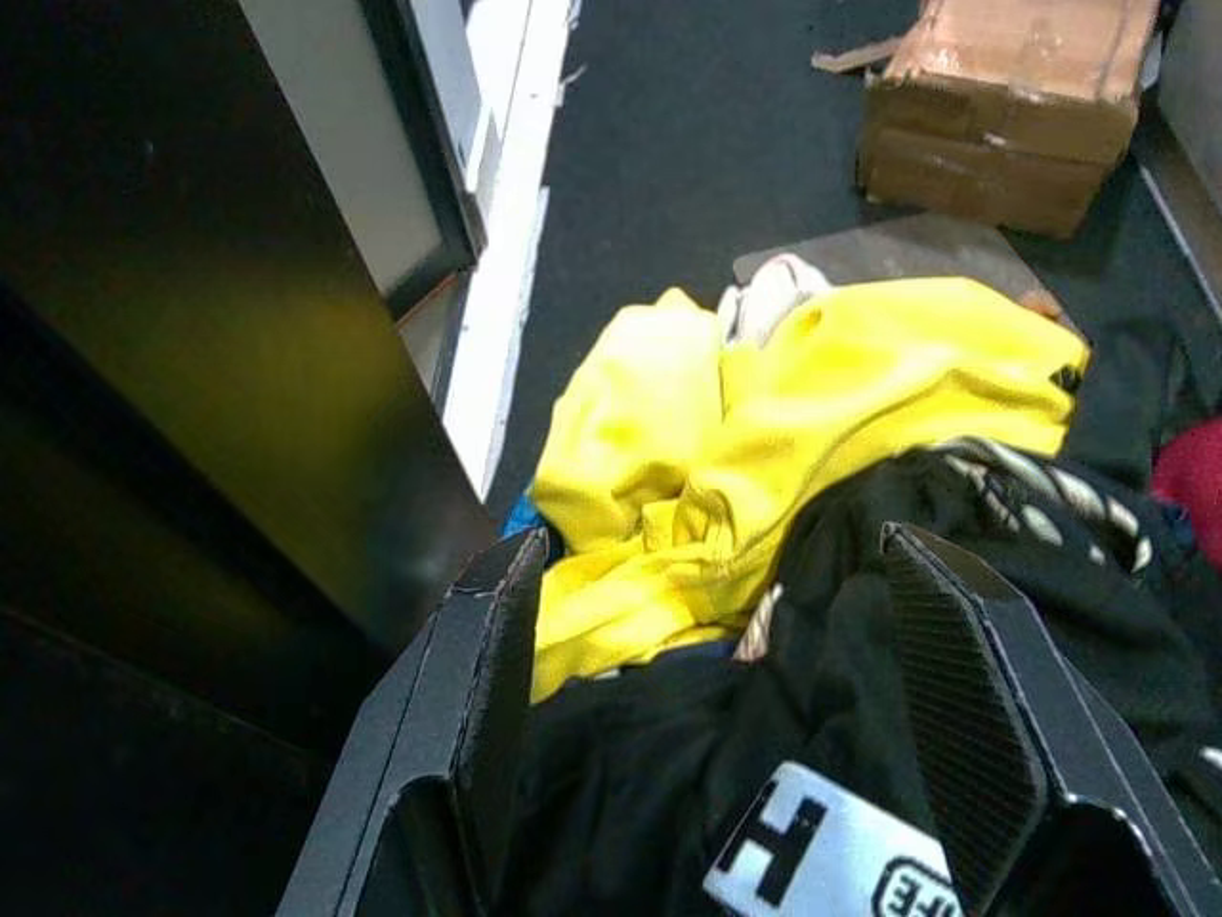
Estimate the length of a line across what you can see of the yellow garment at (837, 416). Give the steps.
Actual span: about 20.7 cm
Edges: (544, 516), (1076, 336)
Apparent span = sqrt((1076 - 544)^2 + (516 - 336)^2) = 562 px
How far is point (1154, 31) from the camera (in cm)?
92.3
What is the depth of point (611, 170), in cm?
109.4
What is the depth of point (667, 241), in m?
1.017
